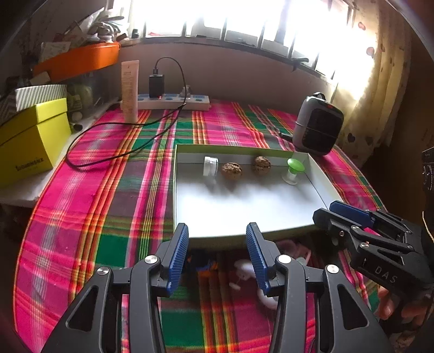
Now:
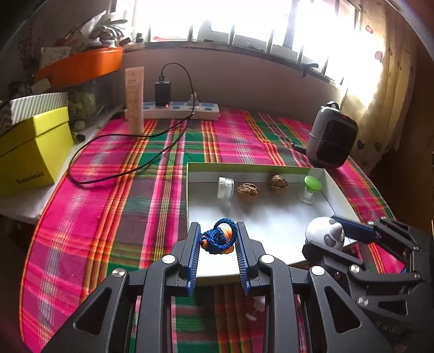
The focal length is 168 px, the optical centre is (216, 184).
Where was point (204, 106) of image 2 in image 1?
[195, 97]
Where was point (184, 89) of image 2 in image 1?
[176, 81]
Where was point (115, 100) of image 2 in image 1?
[111, 92]
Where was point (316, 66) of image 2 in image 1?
[307, 60]
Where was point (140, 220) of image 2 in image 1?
[131, 195]
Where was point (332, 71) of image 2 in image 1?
[322, 64]
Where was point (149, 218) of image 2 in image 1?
[140, 194]
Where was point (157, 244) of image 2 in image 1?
[146, 216]
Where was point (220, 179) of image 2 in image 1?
[206, 158]
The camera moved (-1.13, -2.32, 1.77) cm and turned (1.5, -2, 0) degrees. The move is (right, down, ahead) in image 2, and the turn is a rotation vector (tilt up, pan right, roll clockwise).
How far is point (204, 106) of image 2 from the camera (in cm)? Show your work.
Match in image 1: (195, 97)
Lens distortion: too large to triangulate
Estimated depth ≈ 41.8 cm
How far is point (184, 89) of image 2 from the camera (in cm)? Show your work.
Match in image 1: (176, 81)
Lens distortion: too large to triangulate
Estimated depth ≈ 48.5 cm
